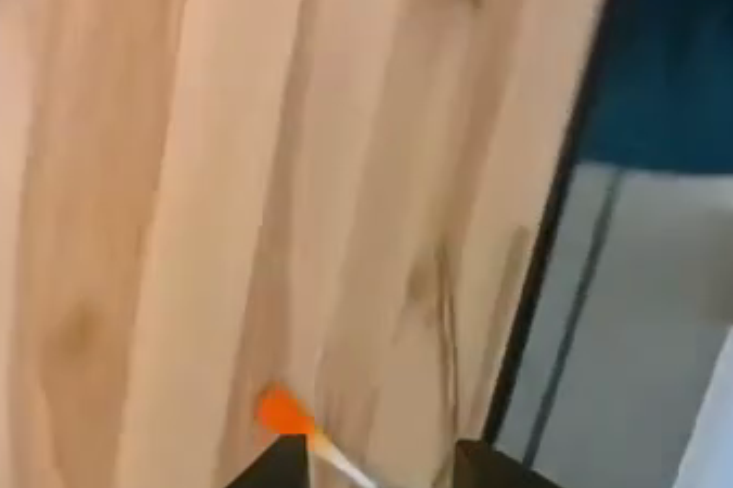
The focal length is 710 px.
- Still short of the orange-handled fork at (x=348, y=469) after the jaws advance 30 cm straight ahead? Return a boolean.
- false
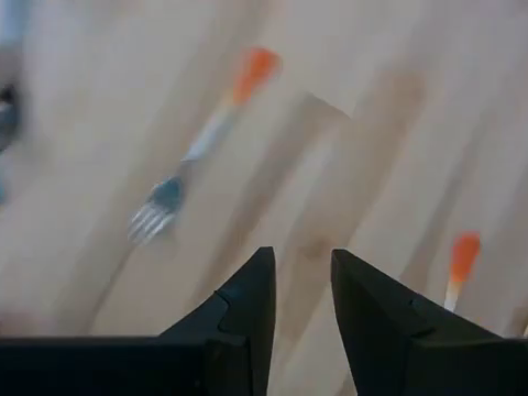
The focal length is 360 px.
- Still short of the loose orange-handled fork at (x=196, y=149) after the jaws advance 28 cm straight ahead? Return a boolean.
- false
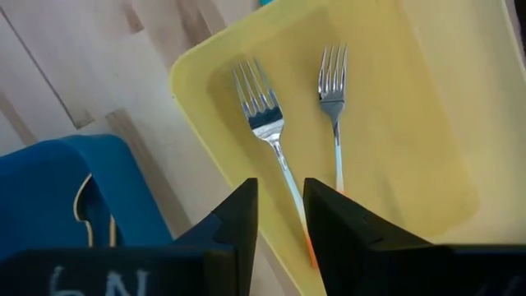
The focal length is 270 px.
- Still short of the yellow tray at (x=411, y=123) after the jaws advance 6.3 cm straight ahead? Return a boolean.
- true
